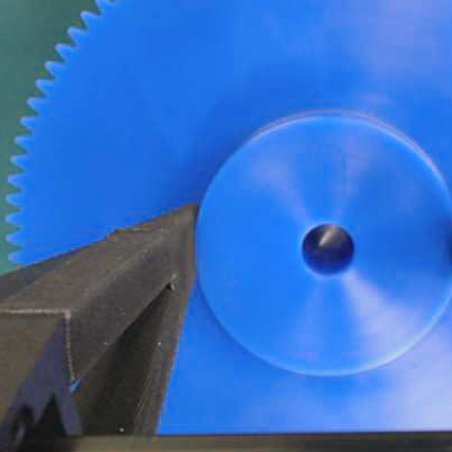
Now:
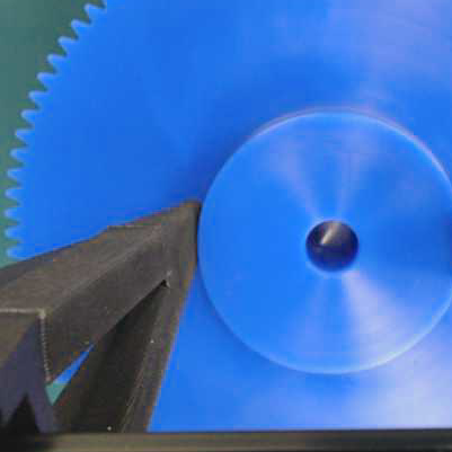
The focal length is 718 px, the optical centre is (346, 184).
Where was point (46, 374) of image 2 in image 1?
on the gripper
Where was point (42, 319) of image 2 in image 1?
on the gripper
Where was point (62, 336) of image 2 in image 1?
on the gripper
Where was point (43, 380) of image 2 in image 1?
on the gripper
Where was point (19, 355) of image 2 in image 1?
on the gripper
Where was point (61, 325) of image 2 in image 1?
on the gripper
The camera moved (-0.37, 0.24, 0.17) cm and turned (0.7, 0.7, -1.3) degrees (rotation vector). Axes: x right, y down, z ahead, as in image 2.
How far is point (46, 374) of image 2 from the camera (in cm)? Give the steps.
In image 1: it moves with the camera, so can't triangulate
Depth ≈ 9.7 cm
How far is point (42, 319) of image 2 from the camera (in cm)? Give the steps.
In image 1: it moves with the camera, so can't triangulate
Depth ≈ 9.7 cm
